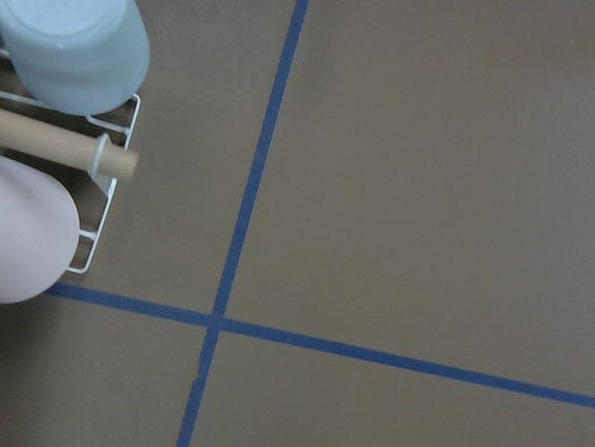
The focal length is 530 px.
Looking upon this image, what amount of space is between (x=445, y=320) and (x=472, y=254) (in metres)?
0.062

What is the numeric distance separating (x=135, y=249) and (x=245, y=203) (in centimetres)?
8.9

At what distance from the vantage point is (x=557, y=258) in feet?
1.637

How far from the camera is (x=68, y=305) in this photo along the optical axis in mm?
369

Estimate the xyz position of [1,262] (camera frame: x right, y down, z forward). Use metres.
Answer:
(-0.133, 0.017, 0.233)

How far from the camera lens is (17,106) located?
0.356 metres

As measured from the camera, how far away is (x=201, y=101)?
15.60 inches

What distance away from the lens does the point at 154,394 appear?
0.389m

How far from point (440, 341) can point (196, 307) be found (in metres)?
0.211

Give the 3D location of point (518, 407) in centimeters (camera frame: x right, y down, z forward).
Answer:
(19.7, 16.4, 48.8)

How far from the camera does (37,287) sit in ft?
0.897

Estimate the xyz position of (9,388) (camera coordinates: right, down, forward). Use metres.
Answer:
(-0.197, 0.114, 0.359)

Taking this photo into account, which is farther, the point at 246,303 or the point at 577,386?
the point at 577,386

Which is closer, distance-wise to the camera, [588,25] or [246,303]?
[246,303]

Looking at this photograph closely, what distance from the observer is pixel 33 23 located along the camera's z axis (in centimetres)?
22.0

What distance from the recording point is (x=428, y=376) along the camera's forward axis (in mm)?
459

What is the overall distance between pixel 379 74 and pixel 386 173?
82 mm

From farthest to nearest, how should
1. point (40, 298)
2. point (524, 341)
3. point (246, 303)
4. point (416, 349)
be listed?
point (524, 341), point (416, 349), point (246, 303), point (40, 298)

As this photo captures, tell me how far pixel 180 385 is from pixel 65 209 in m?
0.178

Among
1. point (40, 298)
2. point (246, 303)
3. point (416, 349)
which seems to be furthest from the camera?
point (416, 349)

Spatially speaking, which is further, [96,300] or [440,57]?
[440,57]

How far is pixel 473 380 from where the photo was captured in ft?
1.551

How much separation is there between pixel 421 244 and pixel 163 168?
22.2cm
